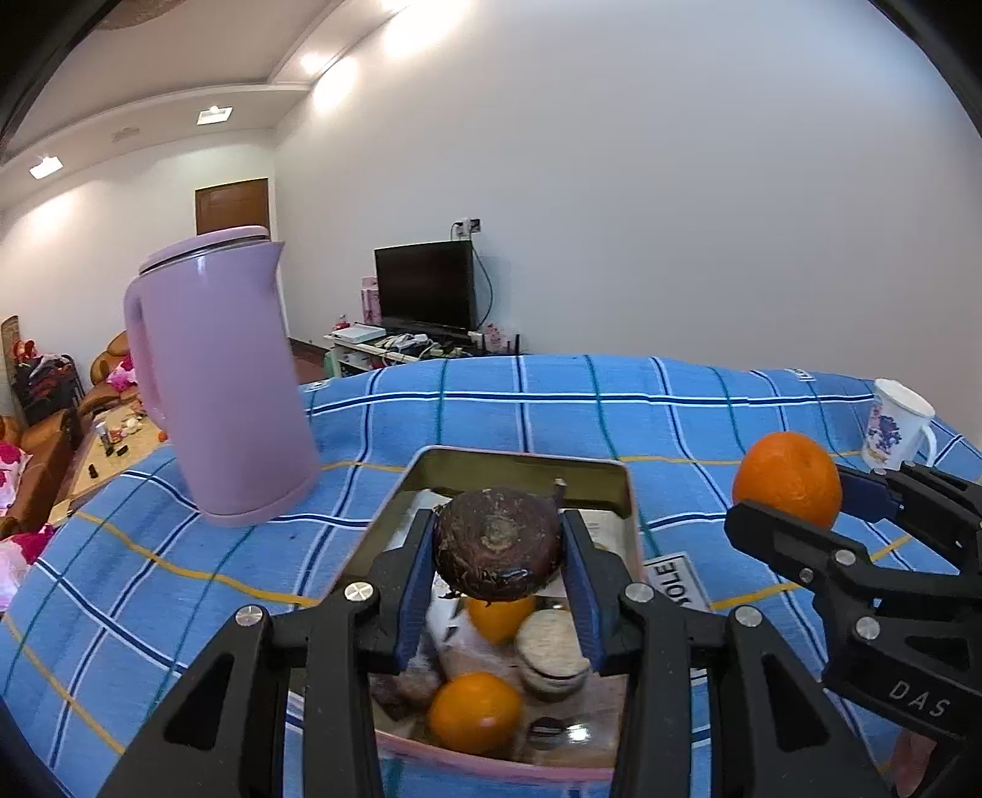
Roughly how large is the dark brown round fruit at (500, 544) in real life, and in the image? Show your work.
Actual size ≈ 3.6 cm
Edge pixels: (434, 544), (561, 544)
Size in pixels = 561 - 434 = 127 px
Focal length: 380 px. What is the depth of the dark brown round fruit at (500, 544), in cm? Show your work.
Distance = focal length * actual size / size in pixels = 380 * 3.6 / 127 = 10.8 cm
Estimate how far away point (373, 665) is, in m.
0.065
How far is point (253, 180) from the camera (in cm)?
290.3
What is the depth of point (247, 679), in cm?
4.6
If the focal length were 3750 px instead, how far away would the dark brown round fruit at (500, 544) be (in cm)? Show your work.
Distance = focal length * actual size / size in pixels = 3750 * 3.6 / 127 = 106.3 cm
